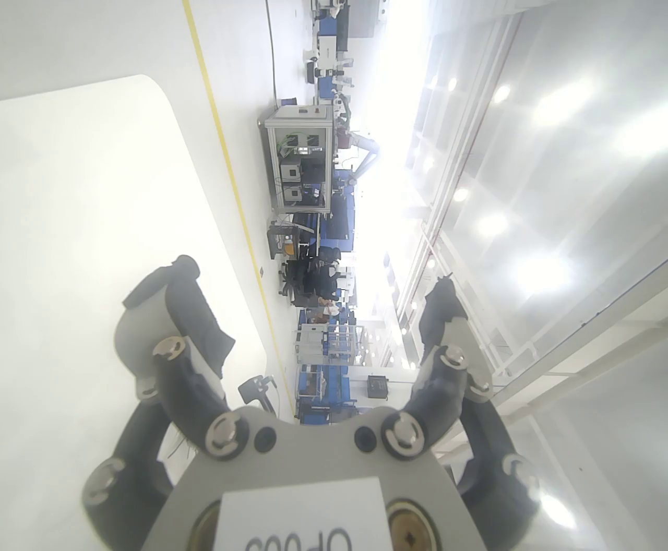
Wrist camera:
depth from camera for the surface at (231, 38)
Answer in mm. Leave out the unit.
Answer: 2105
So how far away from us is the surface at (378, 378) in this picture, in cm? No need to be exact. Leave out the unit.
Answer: 692
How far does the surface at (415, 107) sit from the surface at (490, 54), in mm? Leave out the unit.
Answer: 1899
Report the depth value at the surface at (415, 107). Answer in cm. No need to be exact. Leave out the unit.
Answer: 627
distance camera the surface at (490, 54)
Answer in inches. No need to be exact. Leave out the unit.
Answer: 179
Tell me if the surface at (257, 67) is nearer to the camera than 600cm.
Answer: Yes.
